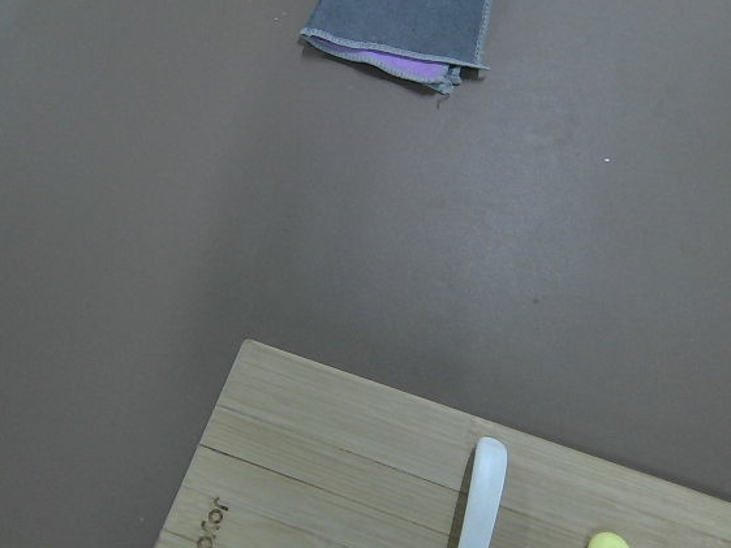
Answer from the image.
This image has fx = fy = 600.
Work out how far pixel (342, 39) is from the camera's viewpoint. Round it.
0.44 m
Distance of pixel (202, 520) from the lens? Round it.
0.31 m
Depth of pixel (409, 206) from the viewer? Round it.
0.40 m
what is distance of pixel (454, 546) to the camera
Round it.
0.31 m
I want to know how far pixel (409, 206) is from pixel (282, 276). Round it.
0.10 m
